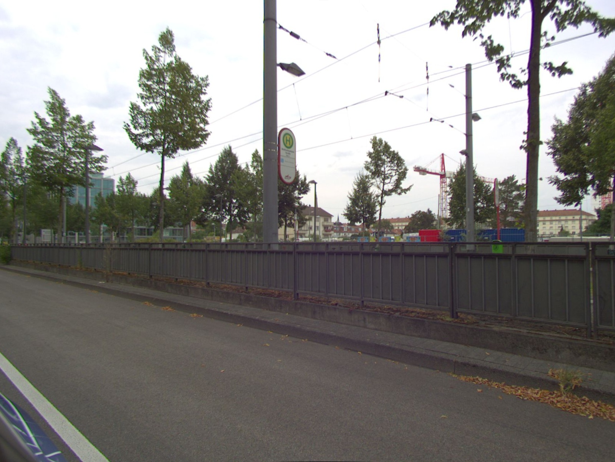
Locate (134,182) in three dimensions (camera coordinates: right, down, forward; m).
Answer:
(-17.80, -4.85, 40.55)

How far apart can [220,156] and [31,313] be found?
42.3 m

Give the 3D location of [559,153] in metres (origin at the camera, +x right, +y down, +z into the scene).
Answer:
(15.90, -4.72, 23.38)

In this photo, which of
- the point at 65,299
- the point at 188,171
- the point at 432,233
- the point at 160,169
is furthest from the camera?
the point at 188,171

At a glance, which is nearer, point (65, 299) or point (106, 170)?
point (65, 299)

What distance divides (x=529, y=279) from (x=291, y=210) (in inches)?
1467

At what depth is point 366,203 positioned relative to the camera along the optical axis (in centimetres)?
3364

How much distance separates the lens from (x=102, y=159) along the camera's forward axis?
18377 millimetres

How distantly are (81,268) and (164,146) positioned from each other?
6392mm

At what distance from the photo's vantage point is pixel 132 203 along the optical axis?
4063 centimetres

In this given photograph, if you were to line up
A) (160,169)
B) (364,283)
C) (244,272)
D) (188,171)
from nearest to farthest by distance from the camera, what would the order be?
(364,283), (244,272), (160,169), (188,171)

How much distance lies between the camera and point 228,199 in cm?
4593

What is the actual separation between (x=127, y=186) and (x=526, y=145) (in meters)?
41.8

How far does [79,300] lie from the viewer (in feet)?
32.9

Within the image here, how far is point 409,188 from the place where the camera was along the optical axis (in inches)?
767

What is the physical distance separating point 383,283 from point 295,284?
5.86 feet

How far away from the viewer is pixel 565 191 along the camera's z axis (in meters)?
24.6

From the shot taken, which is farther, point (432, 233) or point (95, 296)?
point (432, 233)

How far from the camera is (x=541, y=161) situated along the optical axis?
4.52m

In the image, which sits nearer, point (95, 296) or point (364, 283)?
point (364, 283)

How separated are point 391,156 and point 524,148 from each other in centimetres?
1509

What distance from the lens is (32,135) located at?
17533 millimetres

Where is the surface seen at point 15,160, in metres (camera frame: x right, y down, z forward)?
(-18.56, -4.37, 25.34)
